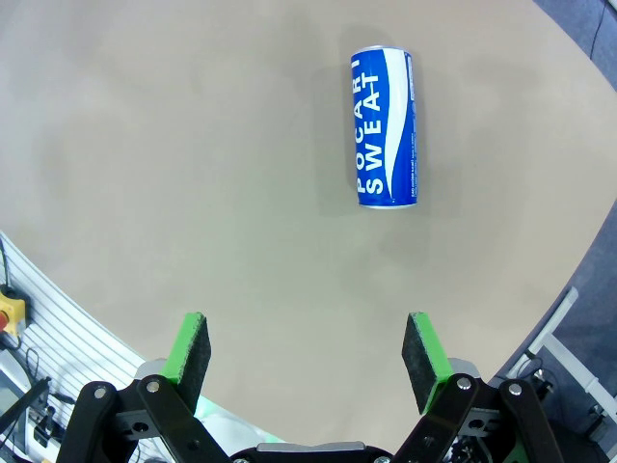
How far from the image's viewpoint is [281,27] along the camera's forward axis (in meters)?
0.288

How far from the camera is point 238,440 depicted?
42.1 cm

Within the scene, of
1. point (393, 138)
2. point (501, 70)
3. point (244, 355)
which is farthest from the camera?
point (244, 355)

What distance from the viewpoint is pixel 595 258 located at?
43.16 inches

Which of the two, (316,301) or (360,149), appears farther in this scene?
(316,301)

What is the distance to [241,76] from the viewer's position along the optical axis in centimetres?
30.0

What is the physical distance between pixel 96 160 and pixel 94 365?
43.0cm

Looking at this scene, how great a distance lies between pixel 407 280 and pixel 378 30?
0.809 ft

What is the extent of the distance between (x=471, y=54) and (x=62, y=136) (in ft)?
1.485

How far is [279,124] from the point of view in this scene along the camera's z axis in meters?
0.309

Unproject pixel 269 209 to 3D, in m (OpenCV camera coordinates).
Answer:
(-0.038, -0.027, 0.327)

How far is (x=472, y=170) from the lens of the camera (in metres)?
0.309

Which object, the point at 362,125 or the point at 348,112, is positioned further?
the point at 348,112

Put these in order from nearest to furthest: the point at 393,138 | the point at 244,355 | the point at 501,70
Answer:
1. the point at 393,138
2. the point at 501,70
3. the point at 244,355

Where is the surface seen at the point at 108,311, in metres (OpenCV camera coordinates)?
(-0.242, 0.087, 0.364)

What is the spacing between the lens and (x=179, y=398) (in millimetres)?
83

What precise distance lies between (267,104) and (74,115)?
22.7 centimetres

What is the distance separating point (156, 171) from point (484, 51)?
1.155 feet

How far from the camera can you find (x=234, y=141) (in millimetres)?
314

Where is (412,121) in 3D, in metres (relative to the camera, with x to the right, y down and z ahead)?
(0.083, -0.094, 0.260)

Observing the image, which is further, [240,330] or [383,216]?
[240,330]

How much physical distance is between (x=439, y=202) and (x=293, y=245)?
14.7 centimetres

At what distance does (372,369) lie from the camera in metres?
0.363
